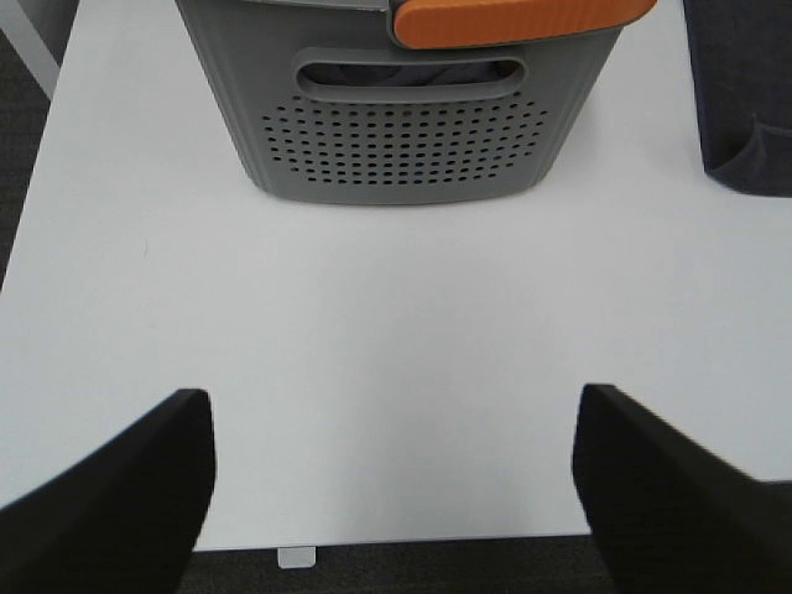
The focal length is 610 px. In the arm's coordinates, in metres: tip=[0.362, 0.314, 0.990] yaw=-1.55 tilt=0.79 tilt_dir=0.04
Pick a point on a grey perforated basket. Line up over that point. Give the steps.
Grey perforated basket: pixel (317, 142)
Spot straight below the gripper: (390, 508)
Offset right in the picture ≈ -0.047 m
Offset up in the picture ≈ 0.204 m
Picture right, in the arm's axes = (cos(yaw), sin(yaw)) = (cos(-1.55), sin(-1.55)) = (0.021, -1.000)
Picture up, in the arm's axes = (-sin(yaw), cos(yaw)) = (1.000, 0.021)
Move = offset right × picture right + offset up × picture up = -0.047 × (0.021, -1.000) + 0.204 × (1.000, 0.021) = (0.203, 0.051) m
Target = tip + move = (0.362, 0.314) + (0.203, 0.051) = (0.565, 0.365) m
Distance to move = √(0.203² + 0.051²) = 0.209 m
Lined up to begin with (within 0.02 m)? 0.209 ≥ 0.02, so no
